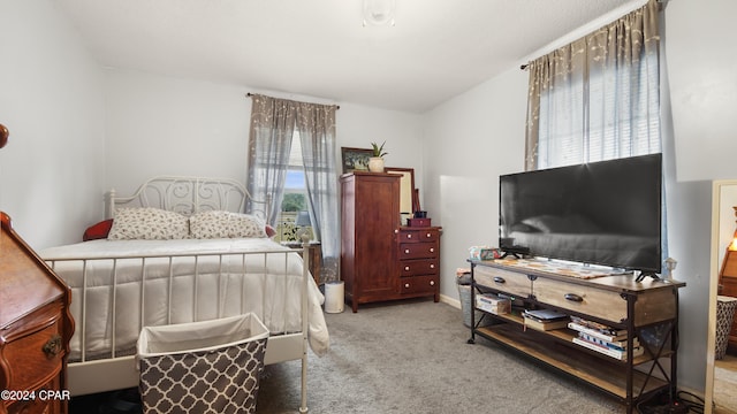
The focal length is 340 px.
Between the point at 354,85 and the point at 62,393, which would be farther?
the point at 354,85

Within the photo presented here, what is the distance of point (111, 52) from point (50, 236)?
176cm

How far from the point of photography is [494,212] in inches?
136

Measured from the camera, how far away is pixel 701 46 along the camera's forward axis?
1.94m

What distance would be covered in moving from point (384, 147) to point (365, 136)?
296mm

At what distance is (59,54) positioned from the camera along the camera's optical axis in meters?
2.49

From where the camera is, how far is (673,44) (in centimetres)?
207

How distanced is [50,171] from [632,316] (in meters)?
3.71

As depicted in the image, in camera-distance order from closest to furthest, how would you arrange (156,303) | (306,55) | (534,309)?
(156,303), (534,309), (306,55)

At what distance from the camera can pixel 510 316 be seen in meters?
2.58

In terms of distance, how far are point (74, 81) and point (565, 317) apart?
13.7 ft

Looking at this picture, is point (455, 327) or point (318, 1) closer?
point (318, 1)

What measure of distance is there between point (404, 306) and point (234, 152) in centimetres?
266

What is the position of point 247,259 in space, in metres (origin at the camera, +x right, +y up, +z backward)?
(-0.67, -0.29, -1.89)

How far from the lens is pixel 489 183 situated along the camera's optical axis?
354 cm

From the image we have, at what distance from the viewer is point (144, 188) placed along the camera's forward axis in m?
3.55

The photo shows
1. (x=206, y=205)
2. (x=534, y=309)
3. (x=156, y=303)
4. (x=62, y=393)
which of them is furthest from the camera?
(x=206, y=205)

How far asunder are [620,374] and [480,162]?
223 centimetres

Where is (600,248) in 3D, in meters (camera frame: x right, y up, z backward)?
(1.45, -0.26, -2.13)

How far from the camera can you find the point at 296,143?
418 centimetres

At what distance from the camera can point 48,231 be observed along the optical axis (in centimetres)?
241

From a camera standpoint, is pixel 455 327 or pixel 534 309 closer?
pixel 534 309

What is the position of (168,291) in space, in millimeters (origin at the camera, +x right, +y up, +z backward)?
(-986, -418, -1678)
